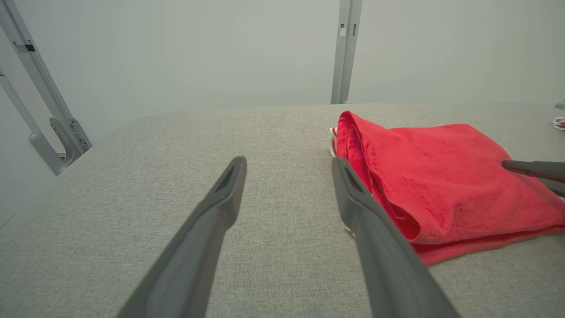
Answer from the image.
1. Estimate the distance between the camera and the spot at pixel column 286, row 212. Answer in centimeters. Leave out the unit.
23.2
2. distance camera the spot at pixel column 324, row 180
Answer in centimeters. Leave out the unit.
26.7
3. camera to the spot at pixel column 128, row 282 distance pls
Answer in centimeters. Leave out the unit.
18.1
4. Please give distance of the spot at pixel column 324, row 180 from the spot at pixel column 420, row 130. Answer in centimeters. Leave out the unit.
13.5
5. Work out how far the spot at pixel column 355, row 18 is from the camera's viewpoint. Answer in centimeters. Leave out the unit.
67.8
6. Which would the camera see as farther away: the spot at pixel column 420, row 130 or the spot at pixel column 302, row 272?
spot at pixel column 420, row 130
